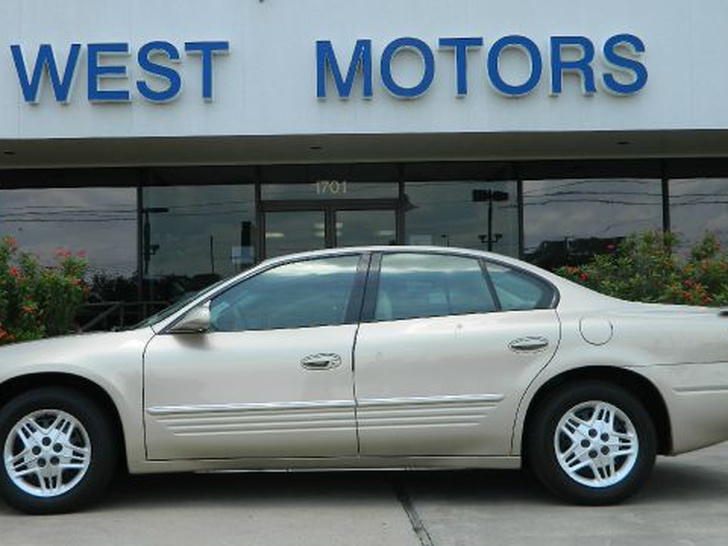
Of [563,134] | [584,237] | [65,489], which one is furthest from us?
[584,237]

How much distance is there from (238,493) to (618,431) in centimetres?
236

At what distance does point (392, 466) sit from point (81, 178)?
7.89m

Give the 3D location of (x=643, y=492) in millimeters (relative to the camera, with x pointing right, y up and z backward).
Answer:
(1745, -1368, -5355)

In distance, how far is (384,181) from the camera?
11315mm

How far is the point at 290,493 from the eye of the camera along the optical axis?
535cm

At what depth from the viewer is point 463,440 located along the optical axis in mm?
4873

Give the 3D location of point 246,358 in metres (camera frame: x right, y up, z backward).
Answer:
(-0.68, -0.49, -4.85)

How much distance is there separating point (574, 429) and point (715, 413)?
82 centimetres

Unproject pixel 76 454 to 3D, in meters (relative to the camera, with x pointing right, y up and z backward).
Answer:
(-1.66, -1.05, -4.83)

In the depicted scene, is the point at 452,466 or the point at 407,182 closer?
the point at 452,466

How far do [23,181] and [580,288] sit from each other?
28.0 ft

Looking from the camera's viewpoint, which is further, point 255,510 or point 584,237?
point 584,237

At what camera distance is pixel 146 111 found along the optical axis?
921 cm

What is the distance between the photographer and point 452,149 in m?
10.7

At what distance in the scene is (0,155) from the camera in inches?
412

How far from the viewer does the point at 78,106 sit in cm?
915

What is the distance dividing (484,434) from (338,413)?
843mm

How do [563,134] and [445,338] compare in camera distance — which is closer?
[445,338]

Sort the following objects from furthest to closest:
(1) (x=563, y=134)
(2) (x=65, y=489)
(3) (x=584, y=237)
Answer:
(3) (x=584, y=237), (1) (x=563, y=134), (2) (x=65, y=489)

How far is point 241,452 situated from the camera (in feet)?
15.8

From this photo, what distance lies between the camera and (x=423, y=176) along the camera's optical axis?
11366 mm

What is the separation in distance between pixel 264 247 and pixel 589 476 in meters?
6.93
